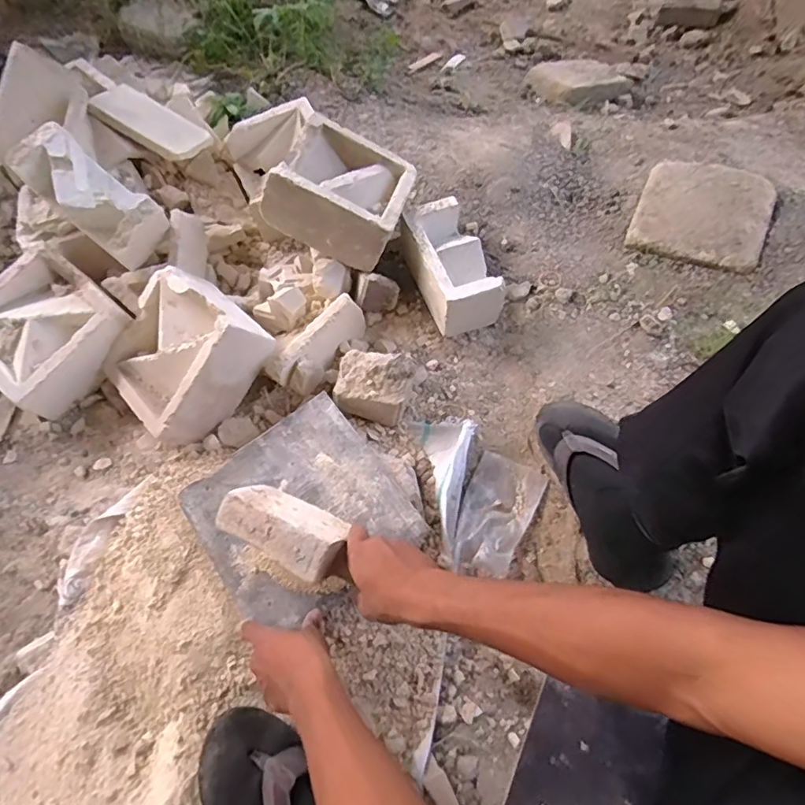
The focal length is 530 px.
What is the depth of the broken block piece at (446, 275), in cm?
87.5
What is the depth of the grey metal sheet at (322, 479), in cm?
69.0
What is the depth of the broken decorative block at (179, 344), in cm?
81.3
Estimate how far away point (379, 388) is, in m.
0.732
